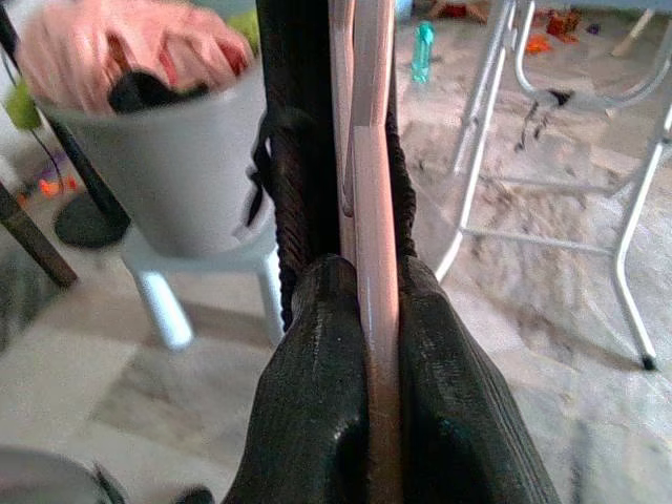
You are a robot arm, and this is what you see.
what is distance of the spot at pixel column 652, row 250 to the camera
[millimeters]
1081 mm
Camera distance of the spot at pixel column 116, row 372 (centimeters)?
89.9 cm
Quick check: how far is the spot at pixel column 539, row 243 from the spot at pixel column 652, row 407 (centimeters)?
41.8 cm
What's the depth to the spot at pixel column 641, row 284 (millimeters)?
1009 mm
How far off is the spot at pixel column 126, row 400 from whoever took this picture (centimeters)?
86.0 cm
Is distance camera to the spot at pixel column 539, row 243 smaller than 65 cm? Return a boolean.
false
